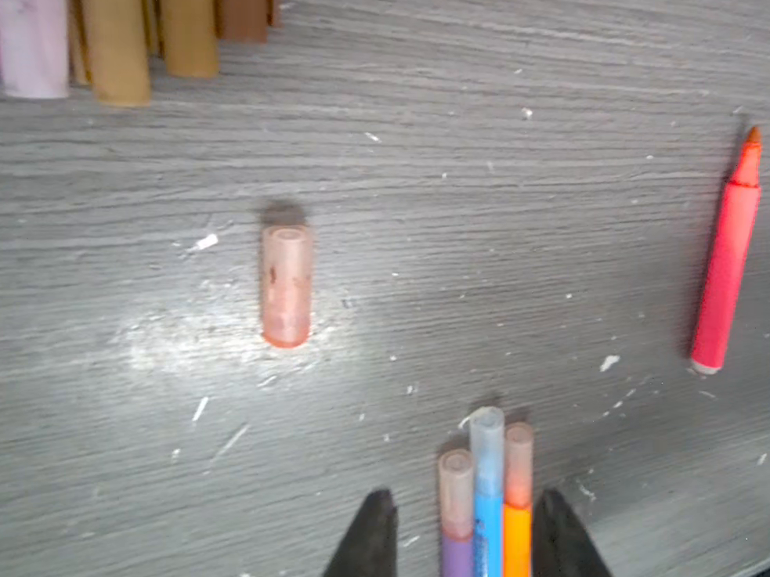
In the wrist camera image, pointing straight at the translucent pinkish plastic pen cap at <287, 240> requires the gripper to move up.
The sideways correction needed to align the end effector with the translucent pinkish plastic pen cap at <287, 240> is 2 inches left.
